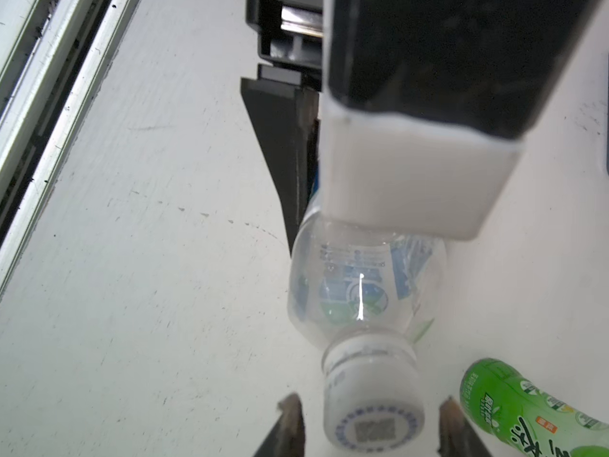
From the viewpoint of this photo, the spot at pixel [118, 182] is 10.2 in away.
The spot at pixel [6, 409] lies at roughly 10.0 in from the camera.
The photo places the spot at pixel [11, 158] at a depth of 9.8 in.
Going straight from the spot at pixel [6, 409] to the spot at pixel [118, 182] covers 6.1 in.
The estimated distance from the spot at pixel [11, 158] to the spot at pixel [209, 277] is 5.4 in.
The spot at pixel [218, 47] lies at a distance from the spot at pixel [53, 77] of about 4.1 in.
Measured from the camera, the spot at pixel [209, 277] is 10.7 in away.
